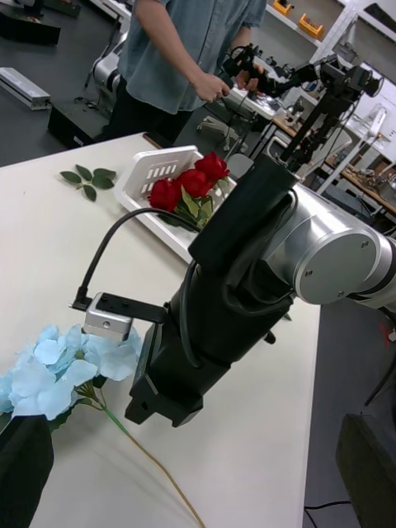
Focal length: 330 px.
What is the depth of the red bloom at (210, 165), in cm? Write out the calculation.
Actual span ≈ 6.4 cm
Edge pixels: (203, 158), (223, 177)
Span in pixels = √((223 - 203)² + (177 - 158)²) = 28 px
Depth = focal length × actual span / span in pixels = 330 × 6.4 / 28 = 75.4 cm
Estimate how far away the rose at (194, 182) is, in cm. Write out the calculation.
Actual span ≈ 7.4 cm
Edge pixels: (184, 172), (207, 194)
Span in pixels = √((207 - 184)² + (194 - 172)²) = 32 px
Depth = focal length × actual span / span in pixels = 330 × 7.4 / 32 = 76.3 cm
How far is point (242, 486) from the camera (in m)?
0.417
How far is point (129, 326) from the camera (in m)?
0.292
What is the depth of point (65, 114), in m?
2.129
